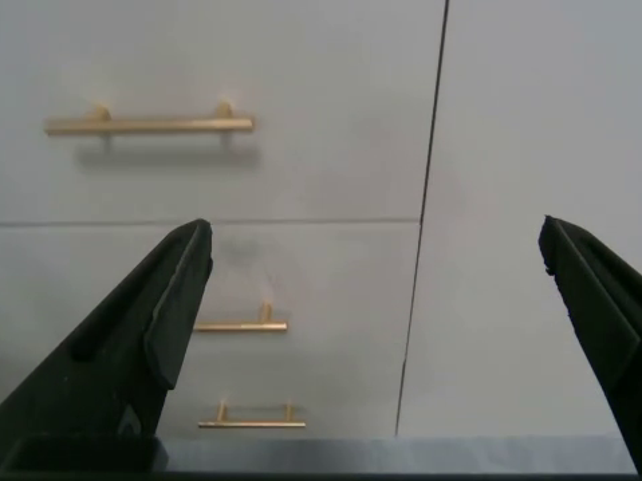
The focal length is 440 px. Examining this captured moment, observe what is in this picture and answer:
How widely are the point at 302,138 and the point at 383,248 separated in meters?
0.131

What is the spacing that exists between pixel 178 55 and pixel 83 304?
0.997 feet

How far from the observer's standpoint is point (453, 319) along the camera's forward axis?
1.538 ft

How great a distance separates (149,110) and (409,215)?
213 mm

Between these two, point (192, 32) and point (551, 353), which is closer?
point (192, 32)

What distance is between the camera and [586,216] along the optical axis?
35.9cm

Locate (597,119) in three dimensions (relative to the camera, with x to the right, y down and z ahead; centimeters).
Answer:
(19.3, -8.5, 29.3)

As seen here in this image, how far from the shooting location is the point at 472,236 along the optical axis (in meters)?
0.381

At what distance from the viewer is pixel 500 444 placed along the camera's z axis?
72.6 centimetres

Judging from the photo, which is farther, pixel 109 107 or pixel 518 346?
pixel 518 346

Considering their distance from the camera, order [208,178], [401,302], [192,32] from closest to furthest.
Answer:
[192,32], [208,178], [401,302]

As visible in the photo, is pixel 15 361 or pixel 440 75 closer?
pixel 440 75

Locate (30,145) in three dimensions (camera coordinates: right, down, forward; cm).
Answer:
(-21.4, -7.0, 33.1)

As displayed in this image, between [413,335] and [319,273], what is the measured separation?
0.148m

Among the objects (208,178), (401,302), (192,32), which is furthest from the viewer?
(401,302)

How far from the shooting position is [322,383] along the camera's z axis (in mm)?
570

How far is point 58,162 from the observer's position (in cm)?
34.2

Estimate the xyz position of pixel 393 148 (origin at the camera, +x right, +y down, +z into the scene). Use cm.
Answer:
(5.3, -6.8, 32.0)

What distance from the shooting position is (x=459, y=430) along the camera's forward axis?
26.55 inches

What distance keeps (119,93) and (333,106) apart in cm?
14.3

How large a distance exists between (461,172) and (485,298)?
169 mm

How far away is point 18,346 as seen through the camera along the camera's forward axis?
53.2cm

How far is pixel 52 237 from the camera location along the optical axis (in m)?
0.399
